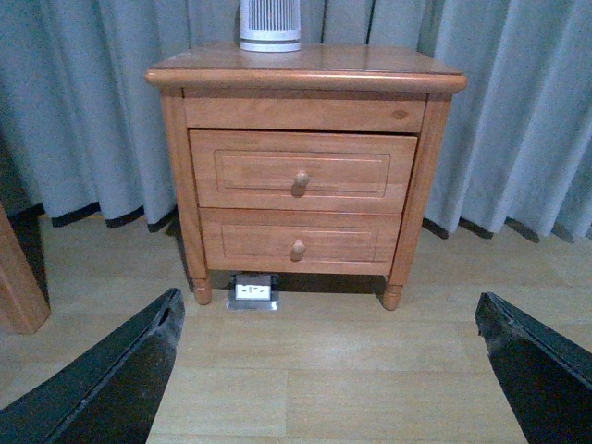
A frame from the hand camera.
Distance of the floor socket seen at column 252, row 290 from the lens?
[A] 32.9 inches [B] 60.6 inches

[A]

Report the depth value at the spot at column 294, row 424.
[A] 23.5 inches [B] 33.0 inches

[A]

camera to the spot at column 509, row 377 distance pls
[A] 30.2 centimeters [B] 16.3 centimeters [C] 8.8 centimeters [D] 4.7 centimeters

[C]

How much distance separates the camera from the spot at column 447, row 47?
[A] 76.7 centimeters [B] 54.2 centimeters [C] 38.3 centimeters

[A]

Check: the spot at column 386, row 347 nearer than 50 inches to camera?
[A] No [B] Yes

[B]

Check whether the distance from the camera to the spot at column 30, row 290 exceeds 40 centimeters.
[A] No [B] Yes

[B]

